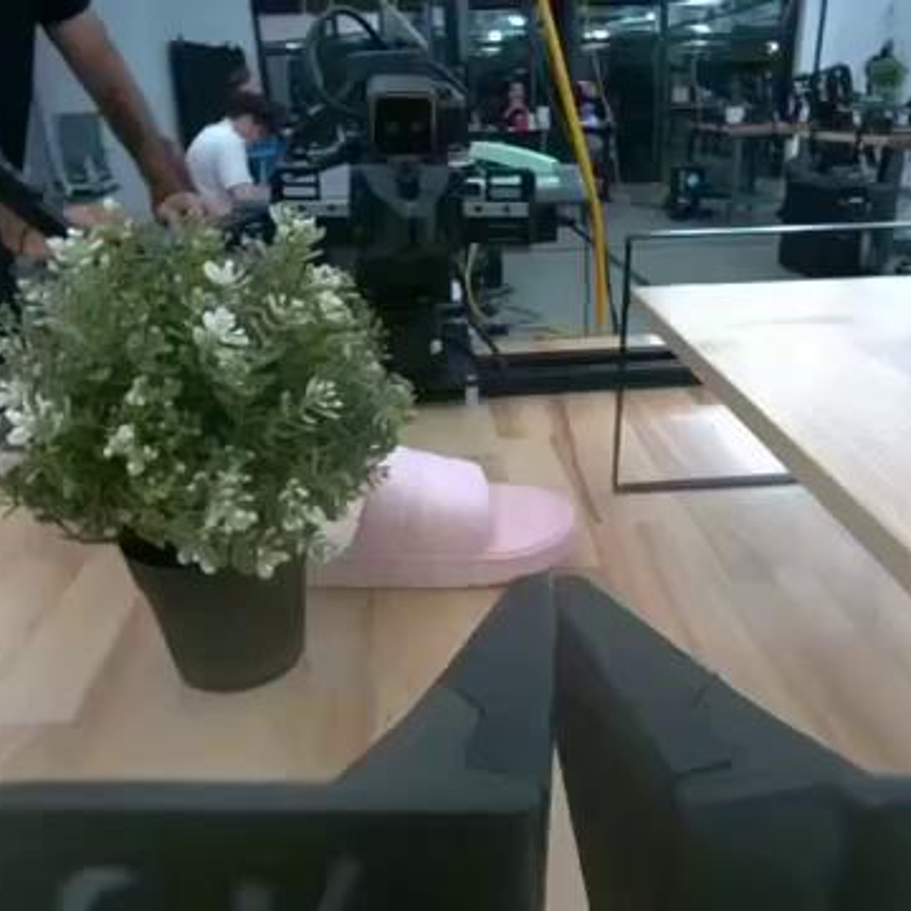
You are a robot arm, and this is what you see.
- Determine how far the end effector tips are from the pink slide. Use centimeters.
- The fingertips are 35.8 cm from the pink slide.
